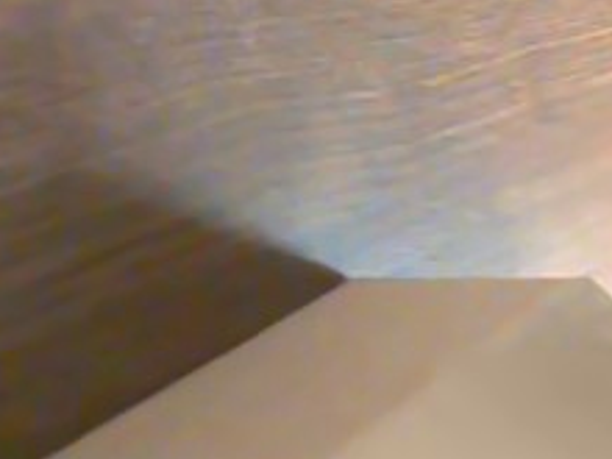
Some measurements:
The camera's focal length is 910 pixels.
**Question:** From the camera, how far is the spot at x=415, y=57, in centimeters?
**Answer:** 34.8 cm

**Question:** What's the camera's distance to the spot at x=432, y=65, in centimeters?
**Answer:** 35.4 cm

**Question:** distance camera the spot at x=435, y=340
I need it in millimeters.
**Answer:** 231 mm

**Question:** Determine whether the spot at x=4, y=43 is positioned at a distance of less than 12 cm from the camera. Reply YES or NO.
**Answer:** NO

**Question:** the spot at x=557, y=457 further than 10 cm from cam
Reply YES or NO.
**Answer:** YES

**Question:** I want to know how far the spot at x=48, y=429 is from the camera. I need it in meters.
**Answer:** 0.257 m

